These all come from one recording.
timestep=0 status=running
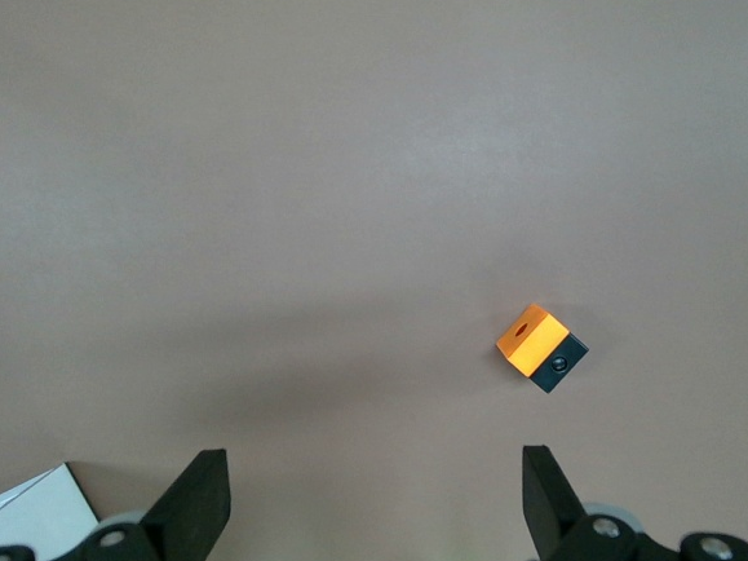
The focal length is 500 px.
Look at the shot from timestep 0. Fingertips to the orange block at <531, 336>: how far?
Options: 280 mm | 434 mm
434 mm

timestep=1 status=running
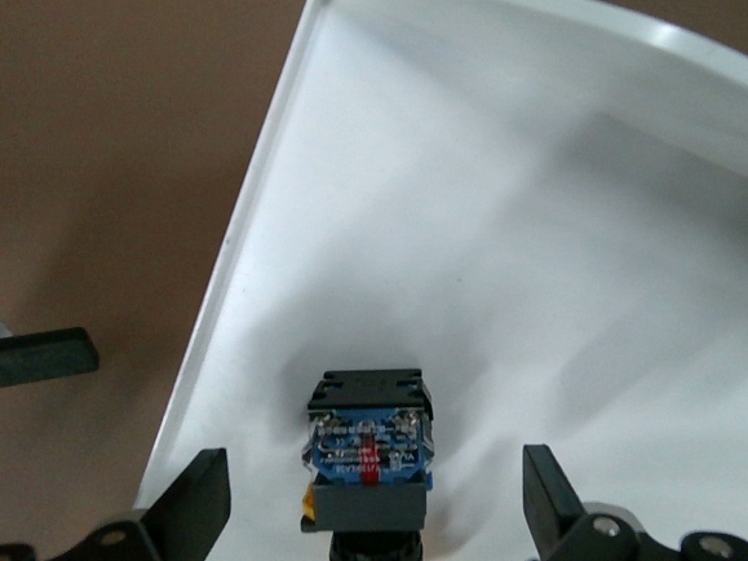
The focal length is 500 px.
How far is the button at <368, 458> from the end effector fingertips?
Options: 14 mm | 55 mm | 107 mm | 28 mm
28 mm

